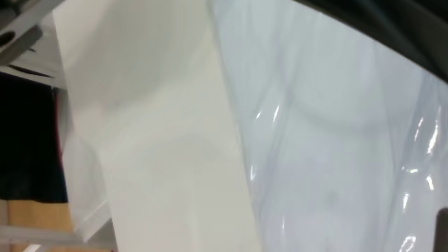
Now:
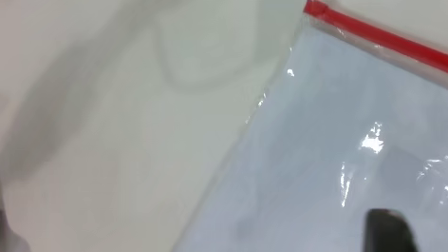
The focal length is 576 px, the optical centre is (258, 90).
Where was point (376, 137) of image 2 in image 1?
out of view
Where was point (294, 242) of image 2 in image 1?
out of view
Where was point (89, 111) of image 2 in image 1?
[168, 2]
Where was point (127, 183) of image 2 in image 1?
[216, 99]
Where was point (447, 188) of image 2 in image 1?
out of view
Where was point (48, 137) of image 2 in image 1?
[119, 28]
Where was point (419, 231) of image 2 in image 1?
out of view
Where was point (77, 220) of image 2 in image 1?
[153, 133]
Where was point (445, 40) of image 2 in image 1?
out of view
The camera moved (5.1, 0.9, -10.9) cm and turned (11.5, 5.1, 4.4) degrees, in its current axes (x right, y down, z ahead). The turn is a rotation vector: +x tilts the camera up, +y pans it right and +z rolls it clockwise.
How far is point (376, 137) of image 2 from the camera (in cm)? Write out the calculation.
In image 1: out of view, so can't triangulate
Estimated depth ≈ 33.7 cm
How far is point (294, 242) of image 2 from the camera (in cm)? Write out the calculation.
In image 1: out of view, so can't triangulate
Estimated depth ≈ 35.1 cm
